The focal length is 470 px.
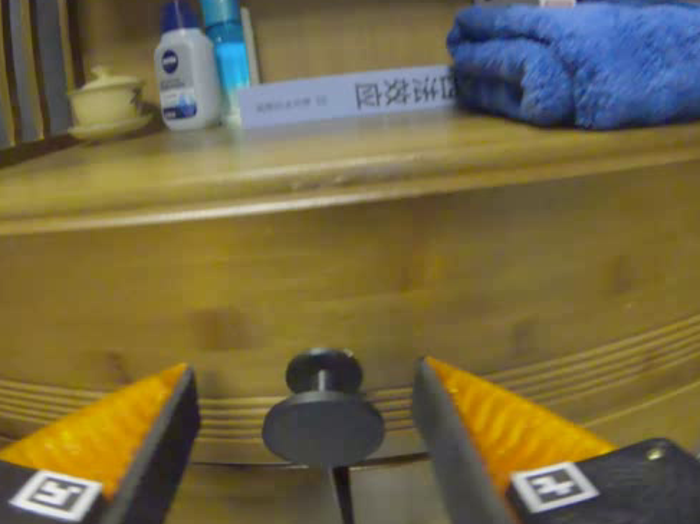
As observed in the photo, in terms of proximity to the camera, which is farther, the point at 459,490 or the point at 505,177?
the point at 505,177

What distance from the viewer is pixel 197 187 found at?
0.155 metres

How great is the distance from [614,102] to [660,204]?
50 millimetres

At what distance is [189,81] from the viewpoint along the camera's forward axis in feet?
1.198

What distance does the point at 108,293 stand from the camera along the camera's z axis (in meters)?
0.158

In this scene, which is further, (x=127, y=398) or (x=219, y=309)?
(x=219, y=309)

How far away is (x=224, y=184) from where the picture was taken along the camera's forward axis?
0.506 feet

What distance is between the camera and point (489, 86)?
221mm

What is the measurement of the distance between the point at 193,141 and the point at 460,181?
0.208 metres

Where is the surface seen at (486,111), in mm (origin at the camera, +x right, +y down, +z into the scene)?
(82, -98, 254)

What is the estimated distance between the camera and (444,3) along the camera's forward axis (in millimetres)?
436

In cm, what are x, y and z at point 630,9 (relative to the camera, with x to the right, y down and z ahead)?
(12.4, -11.5, 14.5)

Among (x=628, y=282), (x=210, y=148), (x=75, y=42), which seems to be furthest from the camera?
(x=75, y=42)

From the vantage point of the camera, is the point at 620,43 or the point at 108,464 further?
the point at 620,43

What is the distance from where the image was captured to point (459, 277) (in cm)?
16.3

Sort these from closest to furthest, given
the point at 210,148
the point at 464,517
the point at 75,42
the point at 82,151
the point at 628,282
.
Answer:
the point at 464,517 → the point at 628,282 → the point at 210,148 → the point at 82,151 → the point at 75,42

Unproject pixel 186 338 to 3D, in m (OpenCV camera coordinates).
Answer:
(-0.060, 0.034, 0.166)

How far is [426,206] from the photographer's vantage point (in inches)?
5.98

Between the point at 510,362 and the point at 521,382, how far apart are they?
0.046 ft

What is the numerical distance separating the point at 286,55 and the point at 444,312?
40.6cm

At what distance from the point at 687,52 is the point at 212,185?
0.198 meters

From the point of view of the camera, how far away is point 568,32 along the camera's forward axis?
146 mm

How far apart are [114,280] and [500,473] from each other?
142 mm
